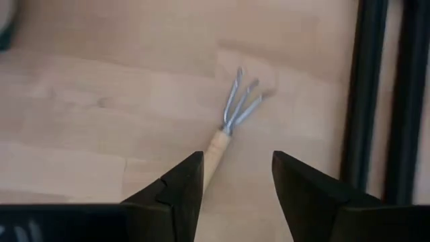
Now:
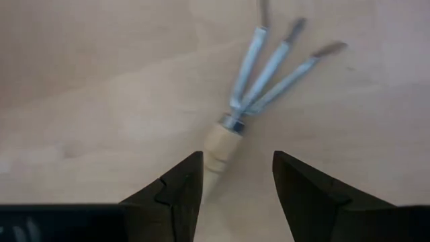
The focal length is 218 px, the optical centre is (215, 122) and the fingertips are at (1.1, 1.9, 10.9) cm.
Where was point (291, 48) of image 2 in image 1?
[250, 92]
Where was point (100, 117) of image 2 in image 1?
[134, 90]
